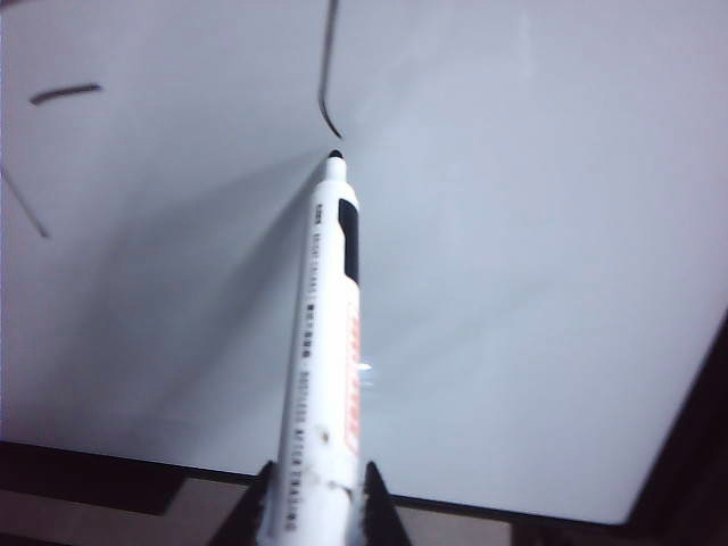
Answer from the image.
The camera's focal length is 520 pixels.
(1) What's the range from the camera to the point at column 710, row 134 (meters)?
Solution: 0.146 meters, roughly.
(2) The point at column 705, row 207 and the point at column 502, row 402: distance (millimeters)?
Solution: They're about 137 millimeters apart.
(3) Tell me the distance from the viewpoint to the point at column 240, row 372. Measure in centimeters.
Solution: Roughly 28.4 centimeters.
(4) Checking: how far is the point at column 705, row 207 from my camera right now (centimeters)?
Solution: 16.2 centimeters, roughly.
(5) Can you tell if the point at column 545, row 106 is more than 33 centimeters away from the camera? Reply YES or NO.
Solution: NO.
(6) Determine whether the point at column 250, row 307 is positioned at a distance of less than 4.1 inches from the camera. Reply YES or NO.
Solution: NO.
